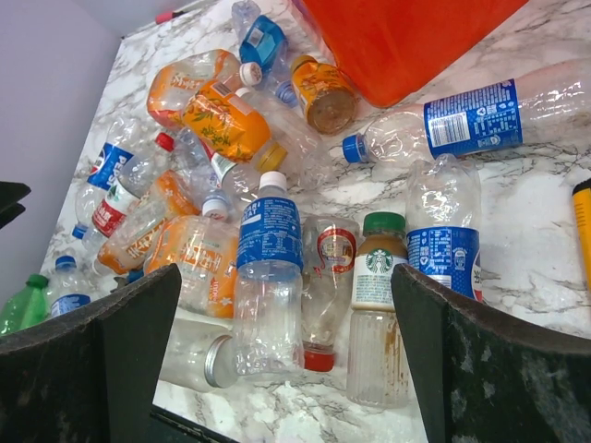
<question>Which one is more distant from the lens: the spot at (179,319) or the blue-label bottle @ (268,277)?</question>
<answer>the spot at (179,319)</answer>
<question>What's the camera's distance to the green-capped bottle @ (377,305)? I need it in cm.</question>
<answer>31.2 cm</answer>
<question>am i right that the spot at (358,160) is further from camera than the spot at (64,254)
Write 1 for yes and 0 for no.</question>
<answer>0</answer>
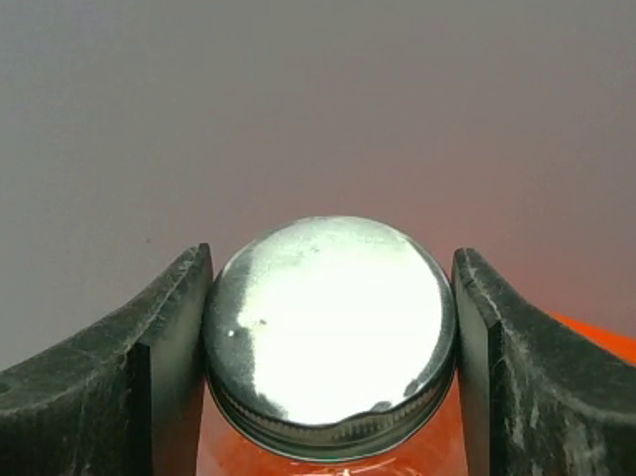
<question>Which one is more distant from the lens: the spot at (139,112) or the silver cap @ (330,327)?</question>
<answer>the spot at (139,112)</answer>
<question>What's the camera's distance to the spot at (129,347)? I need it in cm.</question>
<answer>9.6 cm</answer>
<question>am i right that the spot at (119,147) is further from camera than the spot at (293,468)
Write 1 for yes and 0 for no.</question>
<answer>1</answer>
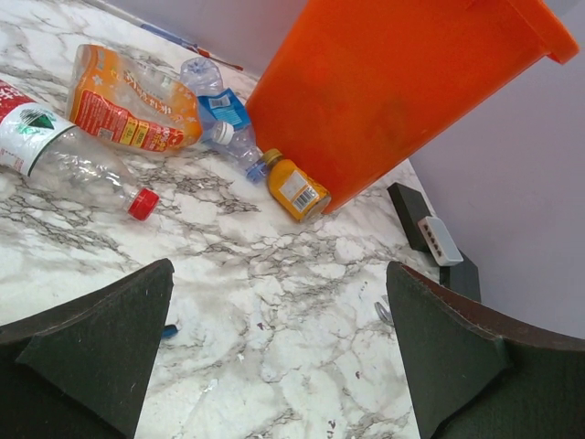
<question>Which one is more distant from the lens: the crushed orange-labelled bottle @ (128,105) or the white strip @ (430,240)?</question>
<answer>the white strip</answer>
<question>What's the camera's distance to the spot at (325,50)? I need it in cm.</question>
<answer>47.1 cm</answer>
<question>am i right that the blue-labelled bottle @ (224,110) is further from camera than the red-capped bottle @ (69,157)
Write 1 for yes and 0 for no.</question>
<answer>1</answer>
